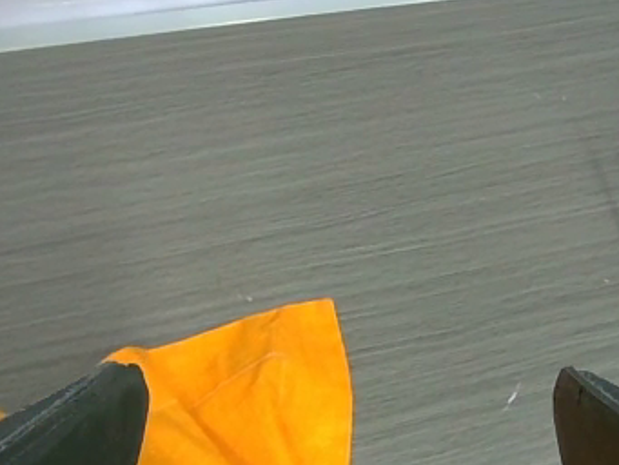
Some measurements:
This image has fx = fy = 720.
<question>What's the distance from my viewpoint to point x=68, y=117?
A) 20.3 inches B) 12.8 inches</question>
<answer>A) 20.3 inches</answer>
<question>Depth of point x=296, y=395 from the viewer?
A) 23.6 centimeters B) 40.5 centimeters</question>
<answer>B) 40.5 centimeters</answer>
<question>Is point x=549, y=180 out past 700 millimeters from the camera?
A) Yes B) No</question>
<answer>B) No</answer>
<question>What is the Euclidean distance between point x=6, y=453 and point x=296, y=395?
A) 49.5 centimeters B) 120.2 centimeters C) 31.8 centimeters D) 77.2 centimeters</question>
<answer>C) 31.8 centimeters</answer>
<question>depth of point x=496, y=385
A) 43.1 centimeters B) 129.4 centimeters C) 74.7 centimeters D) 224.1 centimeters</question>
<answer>A) 43.1 centimeters</answer>
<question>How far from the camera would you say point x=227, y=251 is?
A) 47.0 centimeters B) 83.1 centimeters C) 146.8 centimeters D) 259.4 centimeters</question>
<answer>A) 47.0 centimeters</answer>
